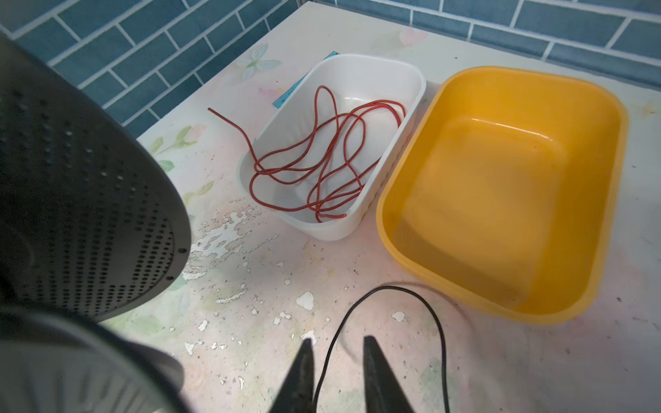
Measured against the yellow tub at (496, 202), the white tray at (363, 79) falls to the left in the image.
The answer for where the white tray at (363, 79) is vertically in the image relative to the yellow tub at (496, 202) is up.
